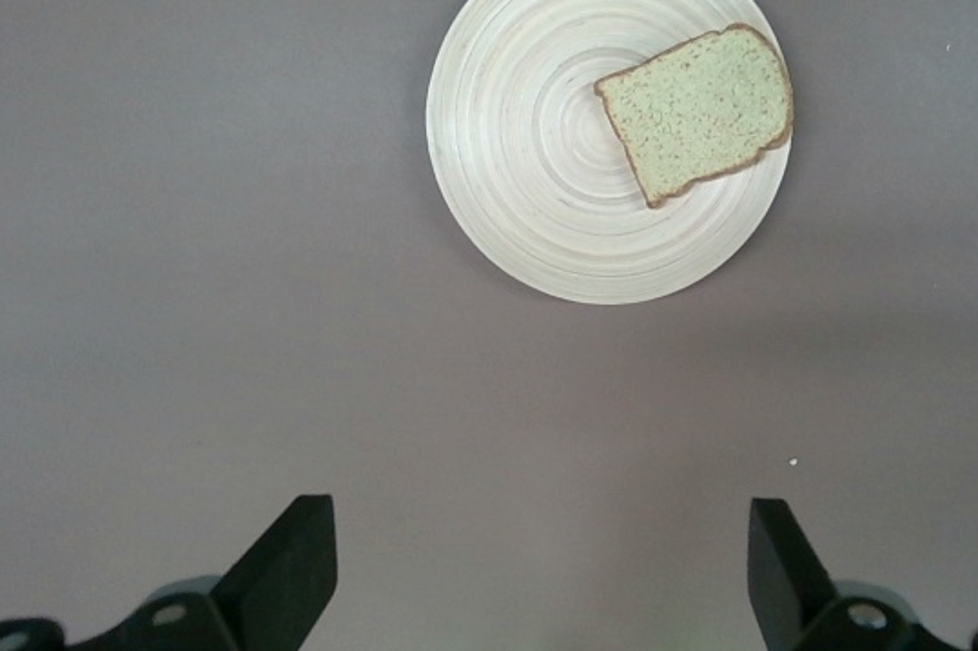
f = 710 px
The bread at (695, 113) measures one hundred forty-two millimetres across.
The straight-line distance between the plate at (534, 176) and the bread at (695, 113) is one hundred forty-nine millimetres.
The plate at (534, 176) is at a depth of six hundred nineteen millimetres.
